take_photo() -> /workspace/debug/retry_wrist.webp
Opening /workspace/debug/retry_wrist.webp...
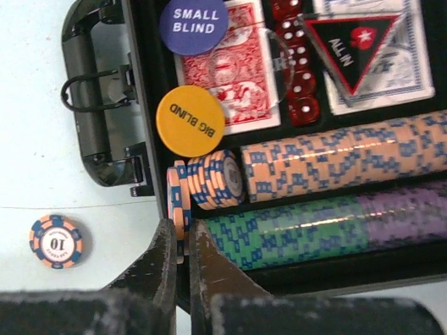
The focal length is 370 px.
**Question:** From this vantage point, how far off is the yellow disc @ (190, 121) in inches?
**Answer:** approximately 9.5 inches

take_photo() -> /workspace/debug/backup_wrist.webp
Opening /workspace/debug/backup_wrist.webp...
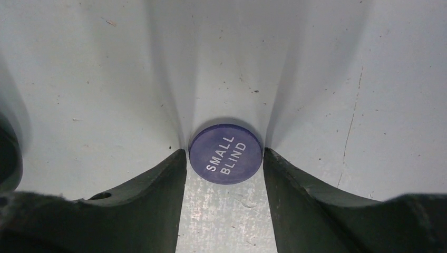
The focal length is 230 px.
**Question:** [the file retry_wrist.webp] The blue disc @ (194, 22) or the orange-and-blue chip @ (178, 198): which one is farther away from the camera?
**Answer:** the blue disc

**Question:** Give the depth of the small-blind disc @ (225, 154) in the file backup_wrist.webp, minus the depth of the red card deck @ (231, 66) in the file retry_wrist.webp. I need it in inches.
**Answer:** -3.9 inches

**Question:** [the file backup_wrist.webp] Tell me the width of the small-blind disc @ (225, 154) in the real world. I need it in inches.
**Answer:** approximately 1.9 inches

